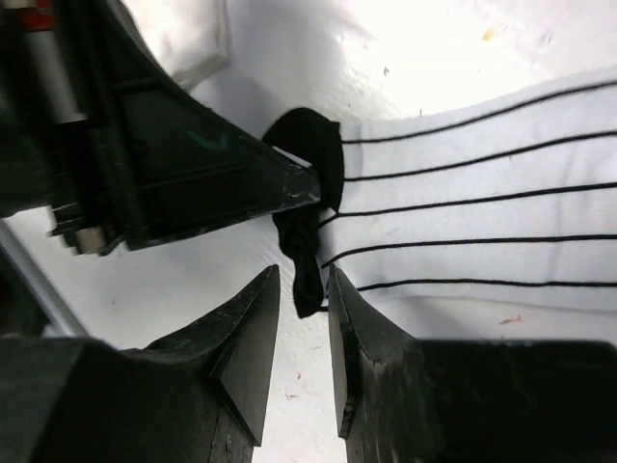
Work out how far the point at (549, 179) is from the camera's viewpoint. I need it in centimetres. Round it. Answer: Its depth is about 15cm.
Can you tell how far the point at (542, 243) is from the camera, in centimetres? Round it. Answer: Its depth is about 15cm.
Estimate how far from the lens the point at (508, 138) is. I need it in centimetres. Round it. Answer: Approximately 15cm.
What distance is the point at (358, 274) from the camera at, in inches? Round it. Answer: The depth is 7in.
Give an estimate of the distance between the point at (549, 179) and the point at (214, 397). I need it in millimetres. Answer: Roughly 144mm in a straight line.
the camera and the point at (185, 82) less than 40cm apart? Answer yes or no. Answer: yes
